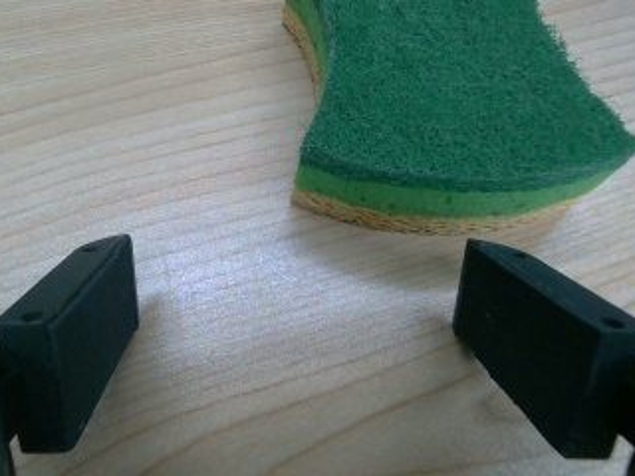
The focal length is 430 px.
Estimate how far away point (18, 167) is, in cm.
12.6
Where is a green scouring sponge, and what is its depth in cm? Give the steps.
Position in the image: (465, 133)
Opposite edges: (316, 117), (616, 117)
Apparent span = 616 - 316 = 300 px
Real span ≈ 7.0 cm
Depth = focal length × real span / apparent span = 430 × 7.0 / 300 = 10.0 cm
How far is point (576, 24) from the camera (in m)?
0.159
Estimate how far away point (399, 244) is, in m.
0.116
